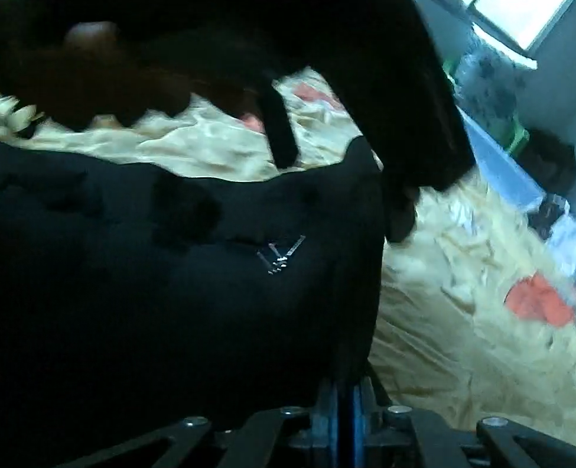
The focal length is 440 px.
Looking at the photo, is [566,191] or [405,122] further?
[566,191]

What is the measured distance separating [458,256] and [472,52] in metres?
1.991

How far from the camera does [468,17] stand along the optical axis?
203.5cm

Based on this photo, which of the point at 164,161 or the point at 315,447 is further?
the point at 164,161

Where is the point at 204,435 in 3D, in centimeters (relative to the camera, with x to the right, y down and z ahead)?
(-1.8, 3.9, 8.0)

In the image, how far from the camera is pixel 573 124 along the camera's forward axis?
2411mm

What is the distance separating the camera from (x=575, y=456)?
0.059 m

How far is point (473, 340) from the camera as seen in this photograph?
1.079 feet

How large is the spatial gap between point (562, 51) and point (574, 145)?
0.625m

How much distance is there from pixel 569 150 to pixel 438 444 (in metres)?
2.950

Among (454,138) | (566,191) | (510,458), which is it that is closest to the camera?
(510,458)

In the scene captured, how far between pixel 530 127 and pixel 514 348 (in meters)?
2.588

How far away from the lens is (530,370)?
1.098 ft

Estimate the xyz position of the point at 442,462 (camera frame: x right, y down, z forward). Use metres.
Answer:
(0.026, 0.039, 0.064)

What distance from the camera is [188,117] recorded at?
1.334 ft

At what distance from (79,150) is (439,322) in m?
0.304

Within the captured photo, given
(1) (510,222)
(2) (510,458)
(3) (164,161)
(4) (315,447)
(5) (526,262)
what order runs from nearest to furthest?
(2) (510,458), (4) (315,447), (3) (164,161), (5) (526,262), (1) (510,222)

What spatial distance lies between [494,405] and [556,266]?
42.1 centimetres

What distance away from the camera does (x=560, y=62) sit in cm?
222.3

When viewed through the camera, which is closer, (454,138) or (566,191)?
(454,138)

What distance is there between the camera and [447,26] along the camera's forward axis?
2.047 metres

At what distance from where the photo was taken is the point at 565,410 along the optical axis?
30.8 cm

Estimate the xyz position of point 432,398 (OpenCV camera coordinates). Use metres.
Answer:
(0.090, 0.103, 0.254)
